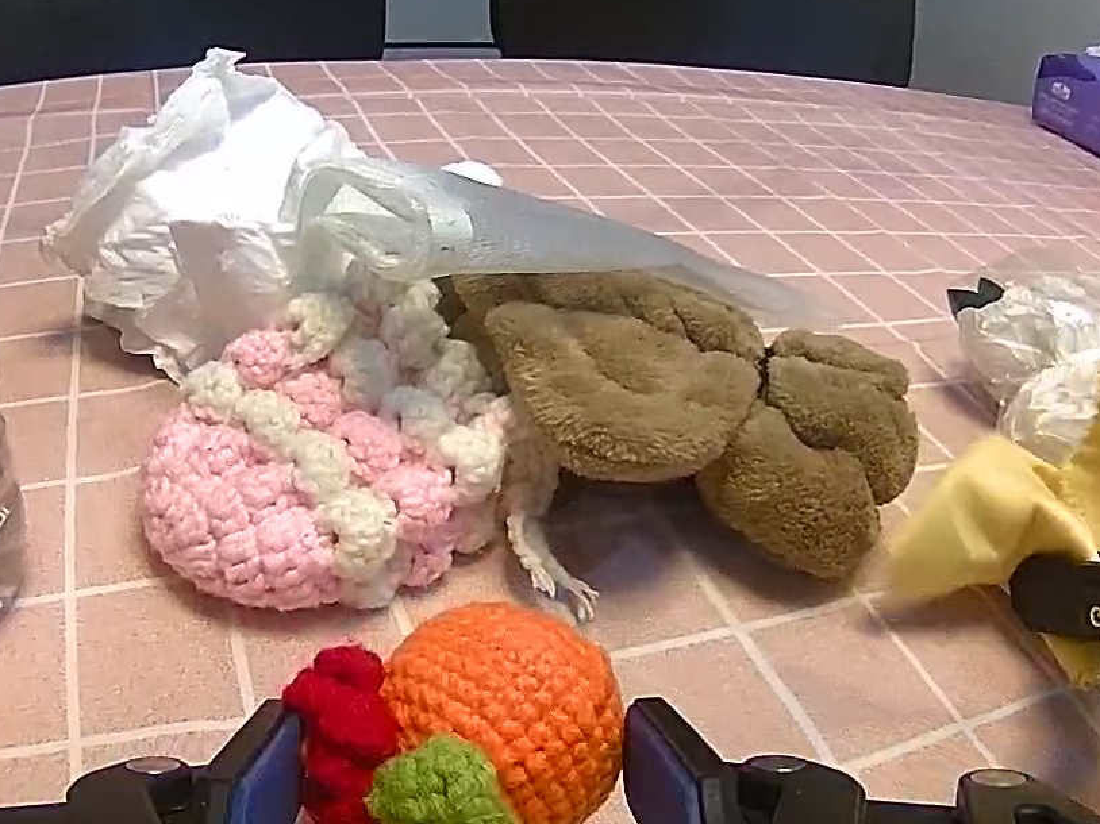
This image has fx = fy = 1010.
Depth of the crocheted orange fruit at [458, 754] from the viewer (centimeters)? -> 13.0 centimeters from the camera.
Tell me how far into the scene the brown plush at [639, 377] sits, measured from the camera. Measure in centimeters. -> Somewhere near 22.7 centimeters.
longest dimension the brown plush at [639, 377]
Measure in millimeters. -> Roughly 121 millimeters.
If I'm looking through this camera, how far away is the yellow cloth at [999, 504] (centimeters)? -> About 22.1 centimeters from the camera.
